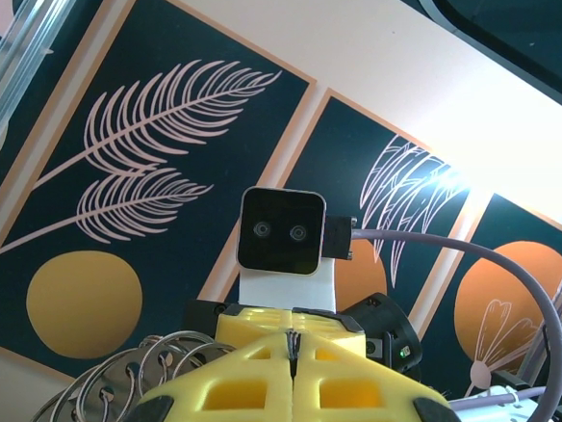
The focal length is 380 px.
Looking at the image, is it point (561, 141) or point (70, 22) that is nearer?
point (70, 22)

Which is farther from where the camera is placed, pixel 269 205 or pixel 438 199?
pixel 438 199

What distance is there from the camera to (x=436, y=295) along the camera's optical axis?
68.3 centimetres

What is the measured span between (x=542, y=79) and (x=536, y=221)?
6.690ft

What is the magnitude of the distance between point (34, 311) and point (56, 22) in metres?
0.452

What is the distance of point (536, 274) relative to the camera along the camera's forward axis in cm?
70.7

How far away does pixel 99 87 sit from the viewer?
23.89 inches

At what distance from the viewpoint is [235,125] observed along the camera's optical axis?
24.97 inches

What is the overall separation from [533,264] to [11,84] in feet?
3.074

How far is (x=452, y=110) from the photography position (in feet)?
2.231

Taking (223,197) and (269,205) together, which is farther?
(223,197)

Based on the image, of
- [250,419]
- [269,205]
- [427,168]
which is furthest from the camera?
[427,168]

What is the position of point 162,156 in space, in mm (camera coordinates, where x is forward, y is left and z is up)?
(621, 193, 88)

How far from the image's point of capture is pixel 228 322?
0.127 m

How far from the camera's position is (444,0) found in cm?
215.2

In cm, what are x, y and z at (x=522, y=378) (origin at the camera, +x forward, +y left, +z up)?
(69.1, -44.7, -31.0)

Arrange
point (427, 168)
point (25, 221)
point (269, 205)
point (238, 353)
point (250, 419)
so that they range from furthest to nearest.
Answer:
1. point (427, 168)
2. point (25, 221)
3. point (269, 205)
4. point (238, 353)
5. point (250, 419)

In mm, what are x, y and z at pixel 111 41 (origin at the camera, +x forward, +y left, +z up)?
(607, 270, 269)

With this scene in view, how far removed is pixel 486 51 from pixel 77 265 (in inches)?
95.39

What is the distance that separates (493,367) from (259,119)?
2.046 feet

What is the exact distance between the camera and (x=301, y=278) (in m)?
0.203

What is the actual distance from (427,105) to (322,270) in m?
0.573

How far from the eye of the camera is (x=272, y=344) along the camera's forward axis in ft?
0.273
